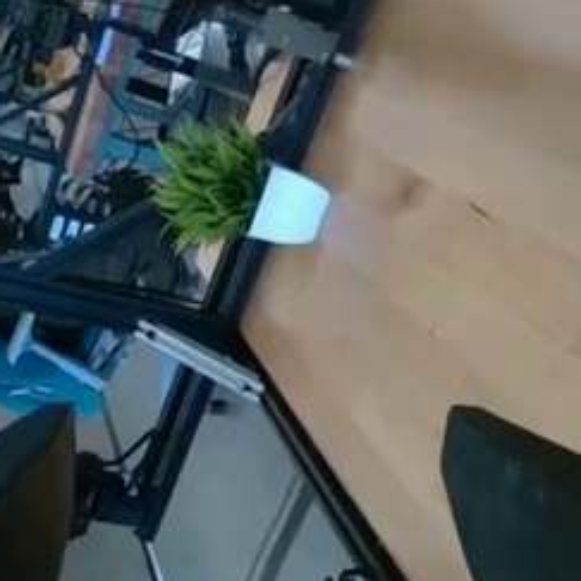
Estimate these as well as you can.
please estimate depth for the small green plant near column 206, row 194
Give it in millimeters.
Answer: 681 mm.
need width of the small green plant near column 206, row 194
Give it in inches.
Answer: 3.7 in.
